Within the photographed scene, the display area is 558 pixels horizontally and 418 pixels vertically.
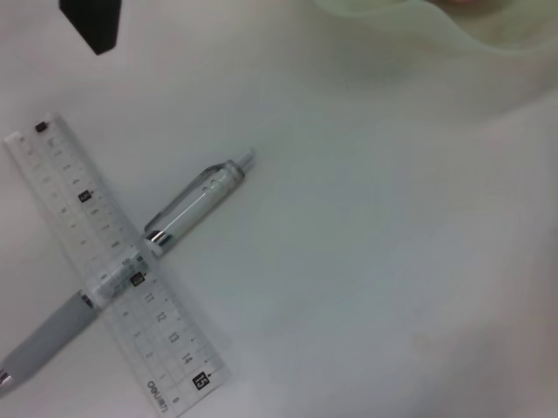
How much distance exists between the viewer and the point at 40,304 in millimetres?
221

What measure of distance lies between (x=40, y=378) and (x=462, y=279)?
174mm

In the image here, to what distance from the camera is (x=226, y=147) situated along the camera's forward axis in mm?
248

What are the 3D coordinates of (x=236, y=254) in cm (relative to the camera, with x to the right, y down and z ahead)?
(-2.1, 1.9, 22.7)

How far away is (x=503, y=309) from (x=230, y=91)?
0.158 meters

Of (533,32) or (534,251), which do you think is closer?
(534,251)

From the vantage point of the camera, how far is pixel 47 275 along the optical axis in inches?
8.90

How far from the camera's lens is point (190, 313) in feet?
0.713

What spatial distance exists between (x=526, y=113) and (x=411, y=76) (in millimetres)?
56

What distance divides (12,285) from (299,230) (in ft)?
0.405

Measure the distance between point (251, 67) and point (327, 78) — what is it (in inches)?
1.52

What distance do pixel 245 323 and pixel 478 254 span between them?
101 mm

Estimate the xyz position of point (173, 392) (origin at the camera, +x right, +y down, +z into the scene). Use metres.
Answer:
(-0.043, 0.070, 0.206)

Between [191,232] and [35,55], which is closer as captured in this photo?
[191,232]

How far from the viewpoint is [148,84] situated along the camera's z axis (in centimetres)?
26.3

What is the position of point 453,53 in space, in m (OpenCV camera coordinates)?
(0.084, -0.078, 0.264)

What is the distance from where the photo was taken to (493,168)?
0.783ft

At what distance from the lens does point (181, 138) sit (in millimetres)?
250

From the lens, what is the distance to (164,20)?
0.278 meters

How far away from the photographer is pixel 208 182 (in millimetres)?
231
